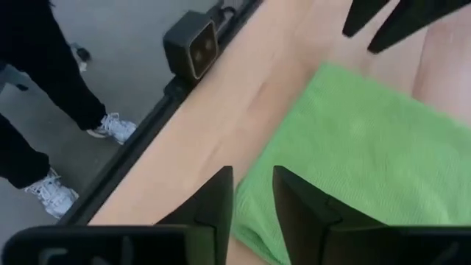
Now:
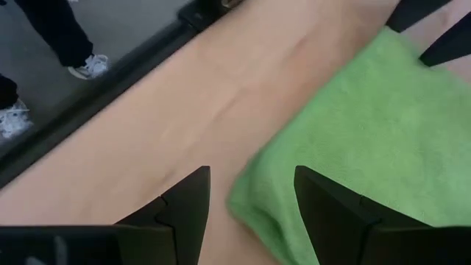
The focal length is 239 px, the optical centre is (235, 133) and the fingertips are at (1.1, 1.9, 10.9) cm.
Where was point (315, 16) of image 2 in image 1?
[269, 62]
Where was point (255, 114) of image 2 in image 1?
[235, 153]
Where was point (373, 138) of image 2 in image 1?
[328, 152]
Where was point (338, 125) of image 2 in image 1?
[300, 145]
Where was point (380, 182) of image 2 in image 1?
[338, 186]
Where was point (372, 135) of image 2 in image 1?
[327, 149]
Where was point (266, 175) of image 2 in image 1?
[245, 200]
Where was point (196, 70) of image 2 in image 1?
[185, 130]
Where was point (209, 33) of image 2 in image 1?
[189, 100]
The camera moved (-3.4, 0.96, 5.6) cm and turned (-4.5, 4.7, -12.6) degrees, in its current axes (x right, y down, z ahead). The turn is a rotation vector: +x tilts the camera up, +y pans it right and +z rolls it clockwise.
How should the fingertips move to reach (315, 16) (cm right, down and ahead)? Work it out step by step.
Same point in image 1: (269, 62)
Lens distortion: small
Without the rotation = (269, 62) rotated by (4.5, -4.7, 12.6) degrees = (267, 49)
Parallax in x = 267 - 315 = -48 px
Pixels from centre = 267 - 235 = 32 px
Depth = (focal length · move right - pixels from centre · move ahead) / parallax = (239 · (-3.4) - 32 · 5.6) / (-48) = (-812.6 - 179.2) / (-48) = -991.8 / (-48) = 20.7 cm
Right of the camera = (x - centre x) · depth / focal length = (315 - 235) · 20.7 / 239 = 6.9 cm
Down from the camera = (y - centre y) · depth / focal length = (16 - 133) · 20.7 / 239 = -10.1 cm
From the fingertips = (right, down, depth) - fingertips = (6.9, -10.1, 20.7) - (1.1, 1.9, 10.9) = (5.8, -12.0, 9.8) cm
Between the fingers? no
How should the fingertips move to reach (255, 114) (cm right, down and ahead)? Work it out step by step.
Same point in image 1: (235, 153)
Lens distortion: small
Without the rotation = (235, 153) rotated by (4.5, -4.7, 12.6) degrees = (213, 132)
Parallax in x = 213 - 255 = -42 px
Pixels from centre = 213 - 235 = -22 px
Depth = (focal length · move right - pixels from centre · move ahead) / parallax = (239 · (-3.4) - (-22) · 5.6) / (-42) = (-812.6 - (-123.2)) / (-42) = -689.4 / (-42) = 16.4 cm
Right of the camera = (x - centre x) · depth / focal length = (255 - 235) · 16.4 / 239 = 1.4 cm
Down from the camera = (y - centre y) · depth / focal length = (114 - 133) · 16.4 / 239 = -1.3 cm
From the fingertips = (right, down, depth) - fingertips = (1.4, -1.3, 16.4) - (1.1, 1.9, 10.9) = (0.3, -3.2, 5.5) cm
Between the fingers? no
